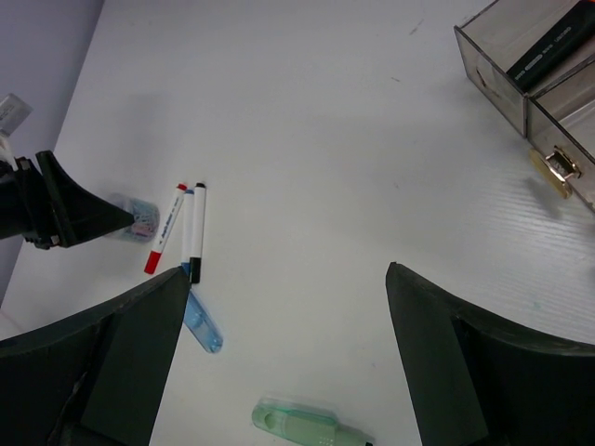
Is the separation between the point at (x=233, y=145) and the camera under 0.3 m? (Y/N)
N
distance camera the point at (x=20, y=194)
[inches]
13.6 in
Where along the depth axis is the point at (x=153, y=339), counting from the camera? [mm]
114 mm
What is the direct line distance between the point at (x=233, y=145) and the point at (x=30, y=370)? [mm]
399 mm
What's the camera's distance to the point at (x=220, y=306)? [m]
0.400 m
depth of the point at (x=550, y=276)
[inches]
10.0 in
